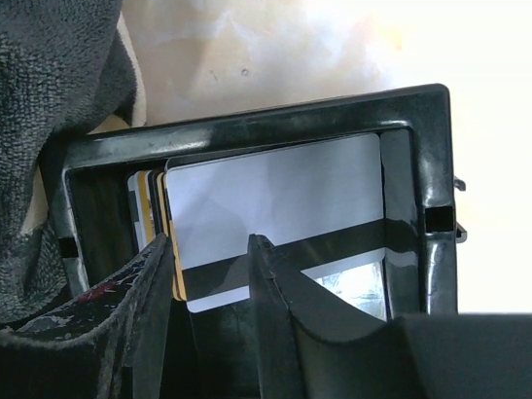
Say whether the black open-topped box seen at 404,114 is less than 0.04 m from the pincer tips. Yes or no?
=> No
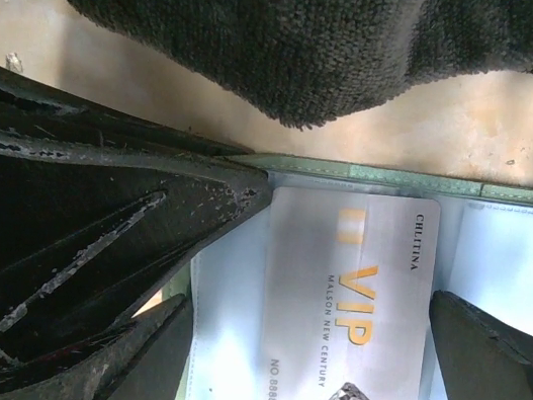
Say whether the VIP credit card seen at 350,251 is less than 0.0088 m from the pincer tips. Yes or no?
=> No
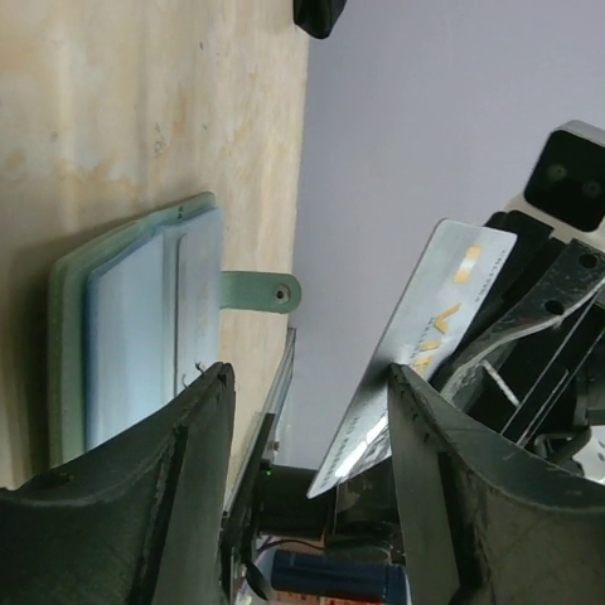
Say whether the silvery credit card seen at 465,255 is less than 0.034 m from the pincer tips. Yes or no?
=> No
